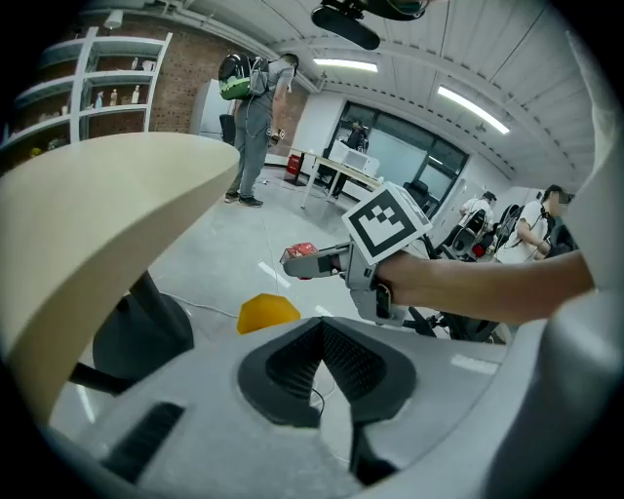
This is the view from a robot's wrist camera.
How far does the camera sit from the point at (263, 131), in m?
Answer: 1.333 m
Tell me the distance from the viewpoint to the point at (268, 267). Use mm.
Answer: 1072 mm
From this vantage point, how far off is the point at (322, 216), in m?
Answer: 2.272 m
